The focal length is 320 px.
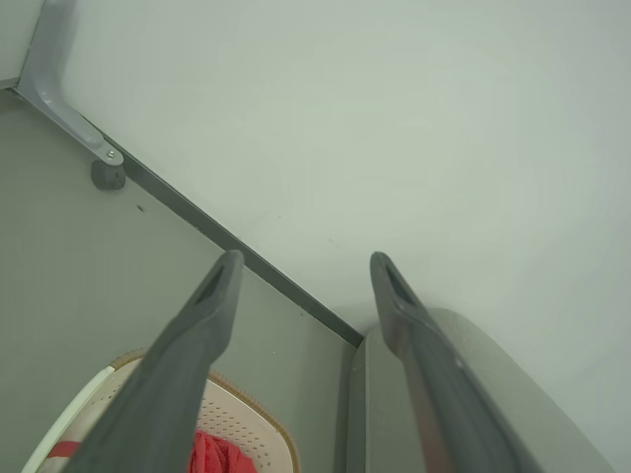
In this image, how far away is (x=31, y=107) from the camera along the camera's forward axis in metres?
0.58

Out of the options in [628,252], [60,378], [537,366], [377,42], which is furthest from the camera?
[537,366]

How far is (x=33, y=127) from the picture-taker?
55.9cm

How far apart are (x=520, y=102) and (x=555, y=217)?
0.24 m

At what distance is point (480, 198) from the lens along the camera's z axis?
61.5 cm

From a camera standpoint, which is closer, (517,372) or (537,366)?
(517,372)

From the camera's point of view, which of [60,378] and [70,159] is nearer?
[60,378]

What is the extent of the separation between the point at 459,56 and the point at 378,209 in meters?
0.28

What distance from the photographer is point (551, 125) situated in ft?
1.75

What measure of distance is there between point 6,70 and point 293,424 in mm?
800

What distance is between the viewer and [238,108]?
0.57 metres

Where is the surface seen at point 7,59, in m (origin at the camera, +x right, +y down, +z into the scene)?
(-0.482, -0.280, 0.466)

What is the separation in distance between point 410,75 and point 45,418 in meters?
0.69

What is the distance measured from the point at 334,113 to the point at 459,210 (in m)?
0.30

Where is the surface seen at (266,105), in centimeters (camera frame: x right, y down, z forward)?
(-8.4, -22.8, 56.1)

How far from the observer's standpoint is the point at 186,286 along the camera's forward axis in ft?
2.02

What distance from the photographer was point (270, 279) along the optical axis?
78.4 centimetres

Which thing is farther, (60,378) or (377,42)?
(377,42)

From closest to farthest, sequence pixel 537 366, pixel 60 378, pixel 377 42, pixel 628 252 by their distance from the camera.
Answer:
pixel 60 378
pixel 377 42
pixel 628 252
pixel 537 366

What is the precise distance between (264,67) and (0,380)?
56.7cm

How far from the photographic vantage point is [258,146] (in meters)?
0.60

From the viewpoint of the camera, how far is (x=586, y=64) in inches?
18.87

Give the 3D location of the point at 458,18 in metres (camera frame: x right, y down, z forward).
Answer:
(0.205, -0.314, 0.467)
